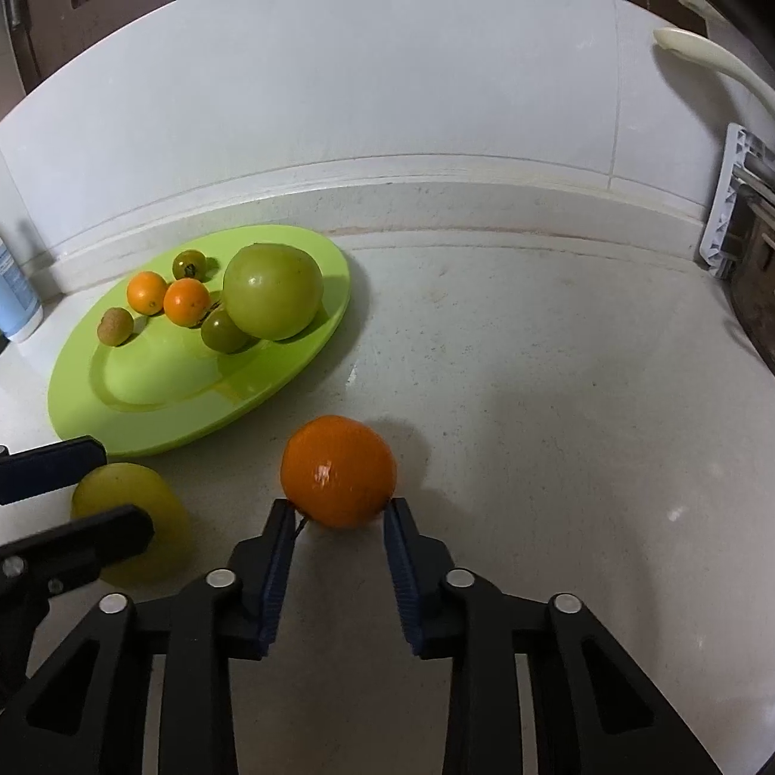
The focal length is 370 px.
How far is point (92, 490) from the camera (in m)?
0.108
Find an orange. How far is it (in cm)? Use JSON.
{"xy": [338, 469], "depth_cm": 11.0}
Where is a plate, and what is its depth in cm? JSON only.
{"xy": [153, 394], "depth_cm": 19.2}
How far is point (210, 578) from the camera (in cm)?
7.6
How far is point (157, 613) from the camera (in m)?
0.067
